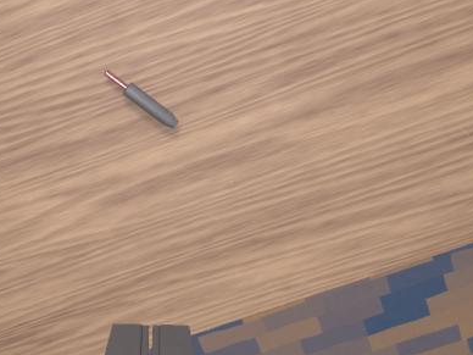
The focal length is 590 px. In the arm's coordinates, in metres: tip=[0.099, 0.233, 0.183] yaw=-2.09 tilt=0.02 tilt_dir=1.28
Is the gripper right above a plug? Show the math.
Plug: at (145, 101)
Spot straight below the gripper: (165, 113)
Error right in the picture ≈ -0.014 m
Error up in the picture ≈ 0.008 m
Picture right, in the arm's axes = (cos(yaw), sin(yaw)) = (cos(-2.09), sin(-2.09)) = (-0.496, -0.868)
Picture up, in the arm's axes = (-sin(yaw), cos(yaw)) = (0.868, -0.496)
Move = error right · picture right + error up · picture up = -0.014 · (-0.496, -0.868) + 0.008 · (0.868, -0.496) = (0.014, 0.008) m
New position = tip + move = (0.099, 0.233) + (0.014, 0.008) = (0.113, 0.241) m
Length of the move = √(0.014² + 0.008²) = 0.016 m
Lined up (within 0.02 m)? 0.016 < 0.02, so yes
